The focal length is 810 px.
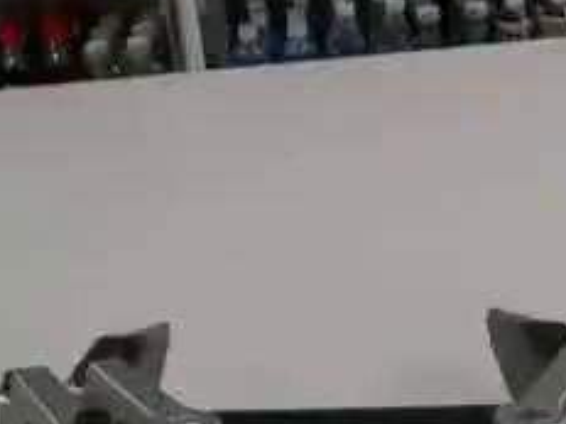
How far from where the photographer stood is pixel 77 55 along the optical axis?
1.372m

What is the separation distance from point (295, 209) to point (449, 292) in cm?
10.8

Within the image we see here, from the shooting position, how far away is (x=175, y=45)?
49.66 inches

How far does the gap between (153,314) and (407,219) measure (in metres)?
0.140

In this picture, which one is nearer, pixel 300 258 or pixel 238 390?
pixel 238 390

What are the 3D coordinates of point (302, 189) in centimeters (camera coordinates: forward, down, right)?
(46.0, -1.3, 1.2)

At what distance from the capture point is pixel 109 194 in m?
0.477

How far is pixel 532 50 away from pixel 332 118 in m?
0.179

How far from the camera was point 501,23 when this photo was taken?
4.281ft

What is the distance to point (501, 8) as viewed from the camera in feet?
4.329

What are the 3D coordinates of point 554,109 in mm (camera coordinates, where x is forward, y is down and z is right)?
(512, -66, 175)

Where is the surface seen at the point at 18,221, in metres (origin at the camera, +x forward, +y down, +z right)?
(0.462, 0.005, -0.148)

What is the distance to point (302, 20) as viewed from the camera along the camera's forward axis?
54.03 inches

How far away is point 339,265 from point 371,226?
0.122ft

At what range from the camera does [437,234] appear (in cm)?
40.8

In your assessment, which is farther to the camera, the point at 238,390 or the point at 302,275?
the point at 302,275

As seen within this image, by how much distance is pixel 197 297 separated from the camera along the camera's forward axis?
38.5 cm

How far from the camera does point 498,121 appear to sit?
507 mm

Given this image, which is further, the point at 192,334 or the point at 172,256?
the point at 172,256

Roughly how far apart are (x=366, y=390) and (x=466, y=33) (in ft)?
3.607

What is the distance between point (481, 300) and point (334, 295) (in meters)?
0.066
